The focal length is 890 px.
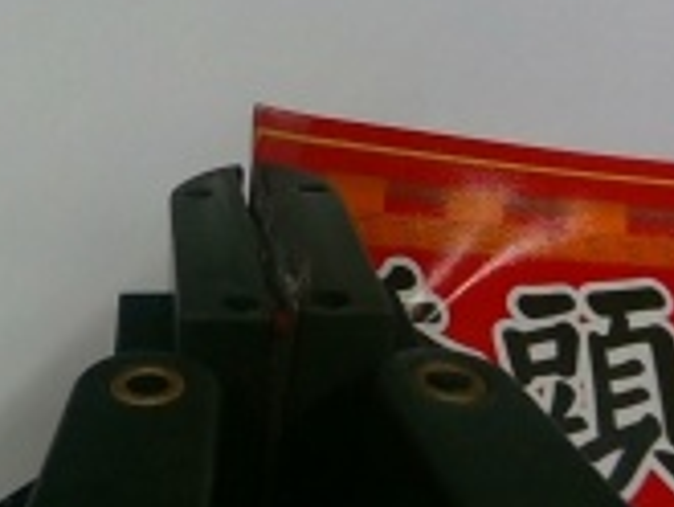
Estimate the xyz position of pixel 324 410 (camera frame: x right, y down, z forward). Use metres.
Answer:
(-0.002, 0.014, 0.083)

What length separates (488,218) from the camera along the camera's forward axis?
5.77 inches

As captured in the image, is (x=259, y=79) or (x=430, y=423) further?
(x=259, y=79)

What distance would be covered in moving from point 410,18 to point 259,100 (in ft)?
0.143

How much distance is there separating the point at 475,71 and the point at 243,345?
0.148 m

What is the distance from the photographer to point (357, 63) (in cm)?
21.3

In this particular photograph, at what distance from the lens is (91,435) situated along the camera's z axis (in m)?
0.065

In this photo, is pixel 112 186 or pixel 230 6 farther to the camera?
pixel 230 6

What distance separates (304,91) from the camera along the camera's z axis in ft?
0.684

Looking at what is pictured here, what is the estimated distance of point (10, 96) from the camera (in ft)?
0.672

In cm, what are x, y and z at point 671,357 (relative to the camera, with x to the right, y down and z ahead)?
(5.3, 1.7, 15.8)

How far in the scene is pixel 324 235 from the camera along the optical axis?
0.093 meters

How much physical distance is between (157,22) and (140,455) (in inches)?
6.85

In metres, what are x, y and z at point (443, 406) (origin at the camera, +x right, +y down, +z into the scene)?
(0.008, 0.012, 0.074)

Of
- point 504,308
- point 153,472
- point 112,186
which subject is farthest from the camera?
point 112,186

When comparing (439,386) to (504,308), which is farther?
(504,308)

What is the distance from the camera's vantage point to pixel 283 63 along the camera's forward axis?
21.3cm

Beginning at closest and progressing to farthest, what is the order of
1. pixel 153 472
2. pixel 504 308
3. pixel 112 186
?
pixel 153 472 → pixel 504 308 → pixel 112 186

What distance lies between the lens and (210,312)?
0.259ft

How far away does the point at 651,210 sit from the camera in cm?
16.4

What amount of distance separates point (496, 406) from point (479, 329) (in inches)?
2.69

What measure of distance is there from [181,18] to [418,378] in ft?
0.537

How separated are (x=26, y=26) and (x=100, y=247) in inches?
2.81
